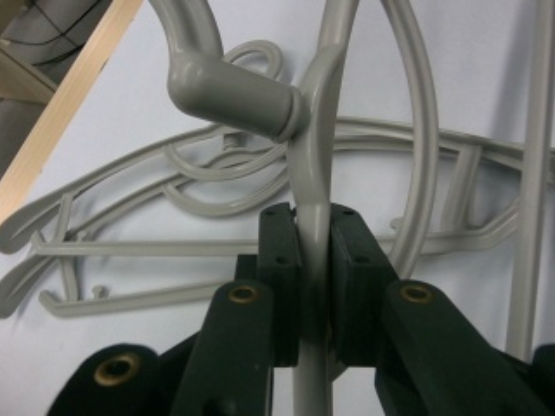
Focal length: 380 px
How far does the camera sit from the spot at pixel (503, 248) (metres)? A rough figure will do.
0.20 m.
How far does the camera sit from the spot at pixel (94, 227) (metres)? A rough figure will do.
0.30 m.
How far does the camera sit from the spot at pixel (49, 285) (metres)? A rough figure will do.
0.30 m.
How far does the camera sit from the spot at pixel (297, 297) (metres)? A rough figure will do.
0.08 m.
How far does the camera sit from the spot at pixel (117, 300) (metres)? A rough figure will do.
0.27 m.
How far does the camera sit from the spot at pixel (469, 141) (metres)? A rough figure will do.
0.21 m.
